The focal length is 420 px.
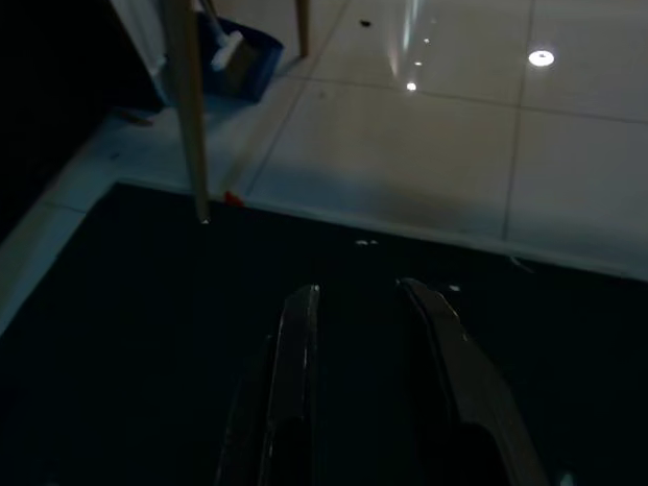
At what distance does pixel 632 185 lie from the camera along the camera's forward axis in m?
0.893

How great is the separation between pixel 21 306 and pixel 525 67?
1300 mm

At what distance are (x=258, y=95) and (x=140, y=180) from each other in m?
0.377

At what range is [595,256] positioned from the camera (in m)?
0.823

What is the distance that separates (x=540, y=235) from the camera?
33.62 inches

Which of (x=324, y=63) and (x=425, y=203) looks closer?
(x=425, y=203)

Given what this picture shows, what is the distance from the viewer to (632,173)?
906 mm

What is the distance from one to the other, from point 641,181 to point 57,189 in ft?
4.294

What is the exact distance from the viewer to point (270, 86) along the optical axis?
116.6cm

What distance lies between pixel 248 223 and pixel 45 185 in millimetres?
527

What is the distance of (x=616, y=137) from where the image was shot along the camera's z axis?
95.9cm

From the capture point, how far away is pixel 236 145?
41.60 inches

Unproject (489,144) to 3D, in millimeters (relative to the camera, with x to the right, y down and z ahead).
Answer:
(382, -227, 983)

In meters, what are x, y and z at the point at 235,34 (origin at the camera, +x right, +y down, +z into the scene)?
(-0.240, -0.564, 1.155)

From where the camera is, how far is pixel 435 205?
91.0cm

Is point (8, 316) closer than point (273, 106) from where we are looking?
Yes

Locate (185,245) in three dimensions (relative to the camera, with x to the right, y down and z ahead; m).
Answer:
(-0.292, 0.005, 0.909)

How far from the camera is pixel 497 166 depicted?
3.114 ft

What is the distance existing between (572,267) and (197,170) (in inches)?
28.78

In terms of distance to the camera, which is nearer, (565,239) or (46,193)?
(565,239)

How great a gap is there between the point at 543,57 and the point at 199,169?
36.85 inches
